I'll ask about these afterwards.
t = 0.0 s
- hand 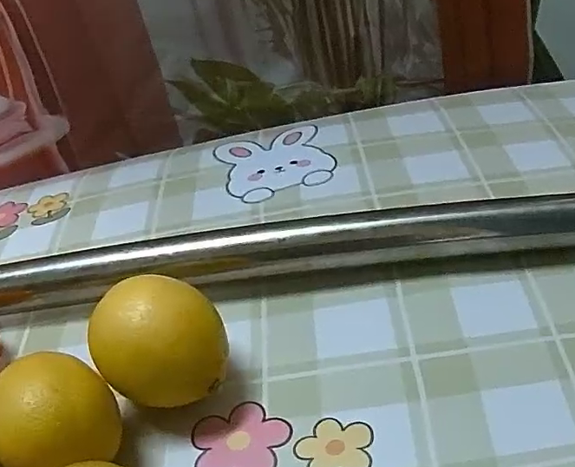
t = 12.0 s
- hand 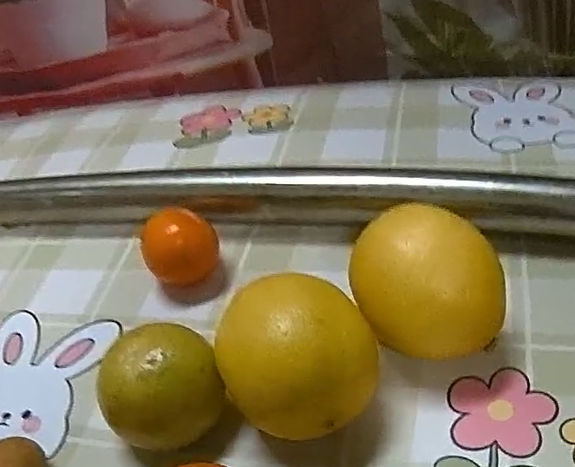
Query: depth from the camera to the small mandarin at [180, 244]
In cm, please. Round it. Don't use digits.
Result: Thirty-two centimetres.
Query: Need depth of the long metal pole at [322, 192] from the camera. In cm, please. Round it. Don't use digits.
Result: Thirty-three centimetres.
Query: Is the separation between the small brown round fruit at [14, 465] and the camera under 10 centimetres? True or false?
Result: False.
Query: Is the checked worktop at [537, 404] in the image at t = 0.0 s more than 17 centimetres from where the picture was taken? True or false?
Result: True.
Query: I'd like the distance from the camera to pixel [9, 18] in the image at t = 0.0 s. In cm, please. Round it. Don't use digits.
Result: Sixty-four centimetres.
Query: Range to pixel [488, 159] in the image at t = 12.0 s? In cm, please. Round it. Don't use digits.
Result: Thirty-eight centimetres.
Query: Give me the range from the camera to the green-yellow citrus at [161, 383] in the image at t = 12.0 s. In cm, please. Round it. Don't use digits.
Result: Twenty-four centimetres.
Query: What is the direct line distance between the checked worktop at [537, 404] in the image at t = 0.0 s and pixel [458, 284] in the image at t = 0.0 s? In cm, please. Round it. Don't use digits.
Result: Nine centimetres.
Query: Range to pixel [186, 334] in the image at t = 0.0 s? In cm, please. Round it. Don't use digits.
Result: Twenty-seven centimetres.
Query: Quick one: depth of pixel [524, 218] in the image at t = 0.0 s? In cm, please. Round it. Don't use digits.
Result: Thirty-two centimetres.
